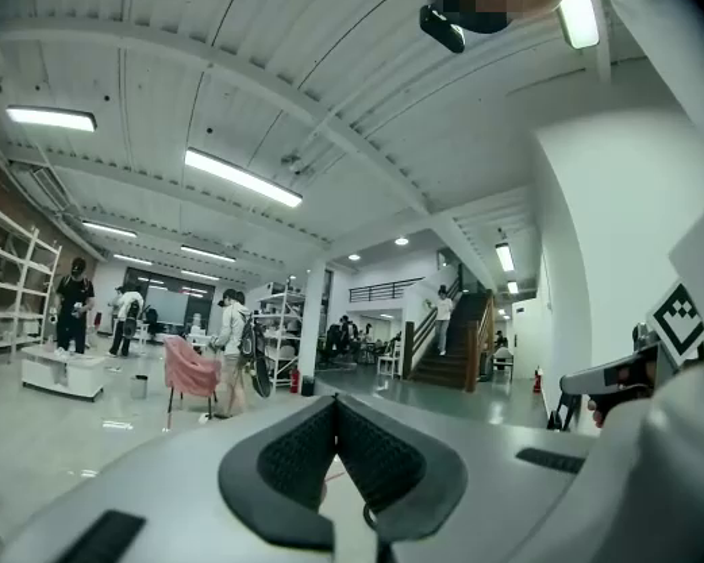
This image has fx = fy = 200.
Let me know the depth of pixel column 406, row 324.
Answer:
4.47 m
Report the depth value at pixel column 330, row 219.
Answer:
3.13 m
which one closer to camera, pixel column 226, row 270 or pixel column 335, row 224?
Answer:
Pixel column 335, row 224
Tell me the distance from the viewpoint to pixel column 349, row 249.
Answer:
3.51 m
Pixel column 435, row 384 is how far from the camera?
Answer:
3.73 m
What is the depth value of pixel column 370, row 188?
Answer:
2.39 m
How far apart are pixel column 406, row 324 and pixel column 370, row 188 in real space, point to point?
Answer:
3.11 m
